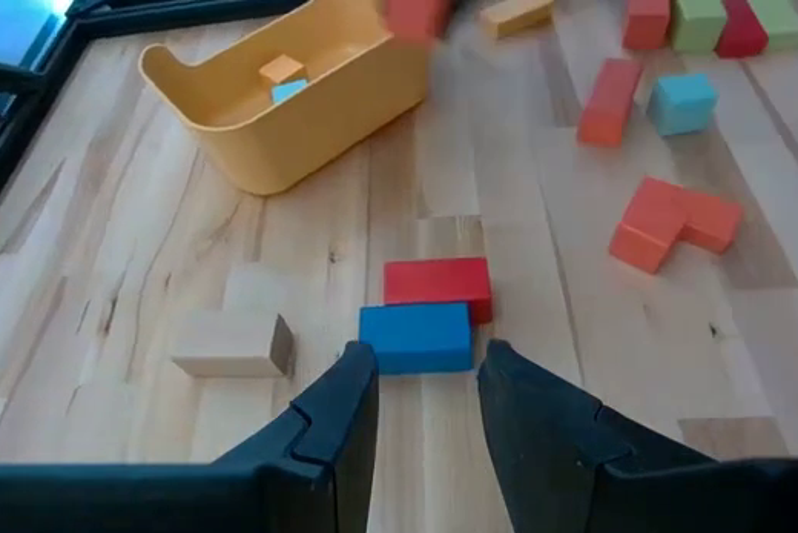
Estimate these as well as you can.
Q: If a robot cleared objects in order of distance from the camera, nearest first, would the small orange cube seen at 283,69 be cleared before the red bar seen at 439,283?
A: No.
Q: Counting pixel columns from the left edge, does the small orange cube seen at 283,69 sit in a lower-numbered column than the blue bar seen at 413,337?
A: Yes.
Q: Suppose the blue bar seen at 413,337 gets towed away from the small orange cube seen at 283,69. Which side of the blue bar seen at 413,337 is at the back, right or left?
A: Left.
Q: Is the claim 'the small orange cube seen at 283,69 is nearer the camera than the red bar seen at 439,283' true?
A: No.
